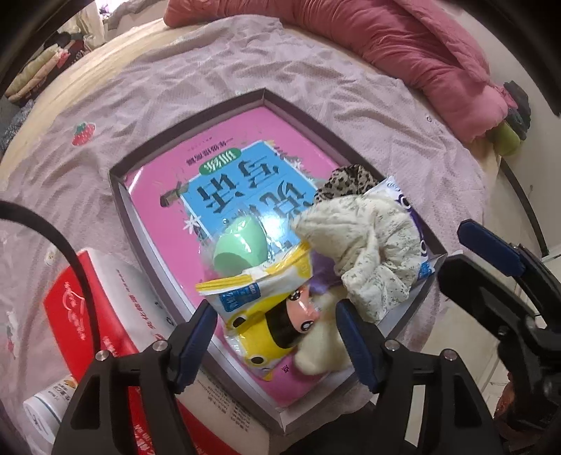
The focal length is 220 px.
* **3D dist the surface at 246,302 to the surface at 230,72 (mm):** 370
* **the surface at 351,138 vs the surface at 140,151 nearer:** surface at 140,151
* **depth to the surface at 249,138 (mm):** 233
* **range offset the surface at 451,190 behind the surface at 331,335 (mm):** 99
